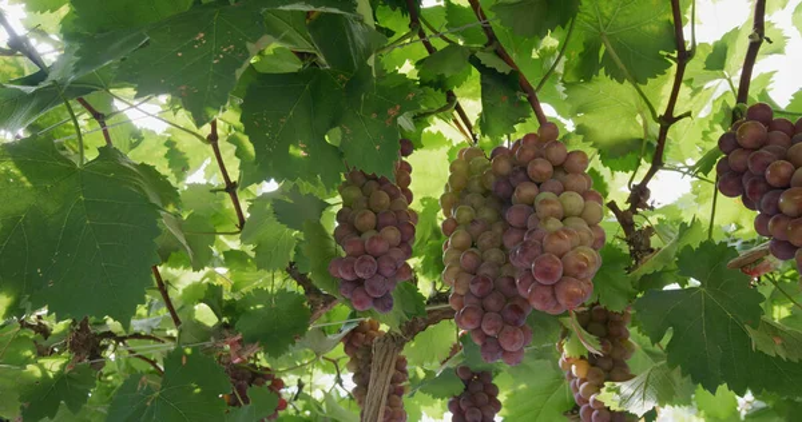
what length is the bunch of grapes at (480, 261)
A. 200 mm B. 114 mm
A
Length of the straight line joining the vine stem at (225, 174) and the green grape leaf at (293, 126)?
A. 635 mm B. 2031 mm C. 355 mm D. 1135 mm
C
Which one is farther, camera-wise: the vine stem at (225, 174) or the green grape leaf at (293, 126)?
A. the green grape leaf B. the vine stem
B
